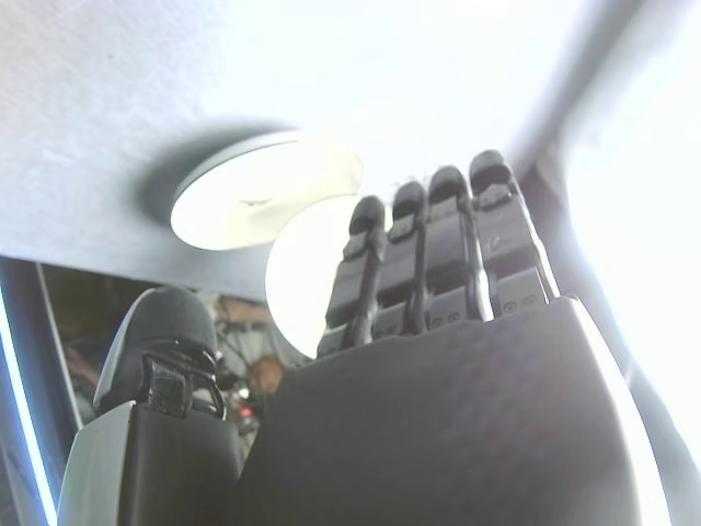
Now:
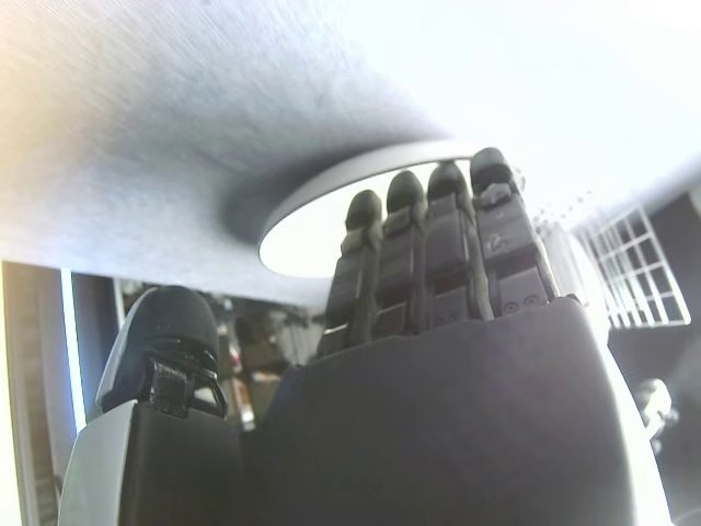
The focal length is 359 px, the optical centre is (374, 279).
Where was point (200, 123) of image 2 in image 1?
[116, 128]
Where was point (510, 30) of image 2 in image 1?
[313, 59]
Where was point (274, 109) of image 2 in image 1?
[166, 116]
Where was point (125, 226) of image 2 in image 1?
[62, 212]
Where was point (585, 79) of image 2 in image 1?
[385, 86]
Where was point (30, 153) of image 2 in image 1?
out of view
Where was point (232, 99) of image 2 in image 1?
[136, 111]
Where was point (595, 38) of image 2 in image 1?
[376, 60]
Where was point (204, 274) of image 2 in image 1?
[131, 259]
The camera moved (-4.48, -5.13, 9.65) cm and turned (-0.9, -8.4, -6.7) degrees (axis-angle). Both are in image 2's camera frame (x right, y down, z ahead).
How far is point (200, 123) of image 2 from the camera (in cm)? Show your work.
Same point in image 1: (116, 128)
Lens distortion: small
Corrected for the turn = (116, 128) rotated by (0.9, 8.4, 6.7) degrees = (205, 110)
Shift in y = 110 - 123 = -13 px
Pixels from centre = 110 - 279 = -169 px
Depth = (focal length * move down - pixels from centre * move ahead) / shift = (359 * (-5.13) - (-169) * 9.65) / (-13) = (-1841.67 - (-1630.85)) / (-13) = -210.82 / (-13) = 16.2 cm
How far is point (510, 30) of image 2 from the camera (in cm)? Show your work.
Same point in image 1: (313, 59)
Lens distortion: small
Corrected for the turn = (313, 59) rotated by (0.9, 8.4, 6.7) degrees = (392, 51)
Shift in x = 392 - 510 = -118 px
Pixels from centre = 392 - 374 = 18 px
Depth = (focal length * move right - pixels from centre * move ahead) / shift = (359 * (-4.48) - 18 * 9.65) / (-118) = (-1608.32 - 173.7) / (-118) = -1782.02 / (-118) = 15.1 cm
